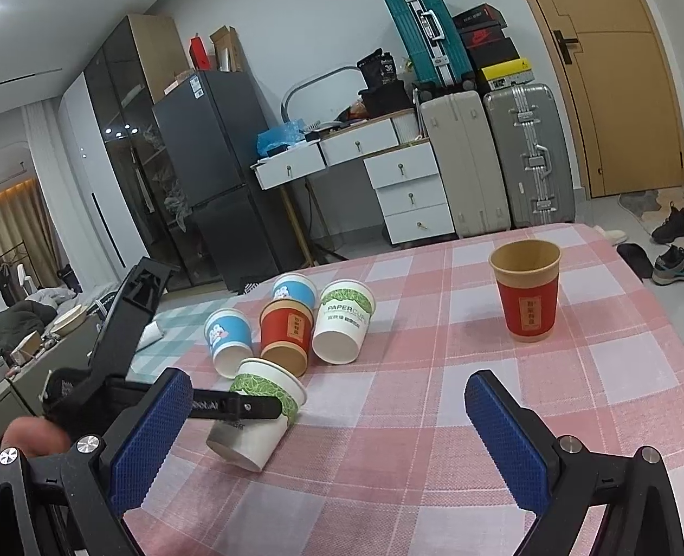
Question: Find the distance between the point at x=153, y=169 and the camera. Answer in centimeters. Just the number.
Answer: 219.1

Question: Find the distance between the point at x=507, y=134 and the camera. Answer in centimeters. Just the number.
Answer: 131.5

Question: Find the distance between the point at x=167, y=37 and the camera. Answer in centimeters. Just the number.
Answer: 193.2

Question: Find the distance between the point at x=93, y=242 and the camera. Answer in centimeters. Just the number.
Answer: 262.9

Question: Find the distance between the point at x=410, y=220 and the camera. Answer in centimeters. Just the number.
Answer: 171.7

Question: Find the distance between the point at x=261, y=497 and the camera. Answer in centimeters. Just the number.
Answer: 23.2

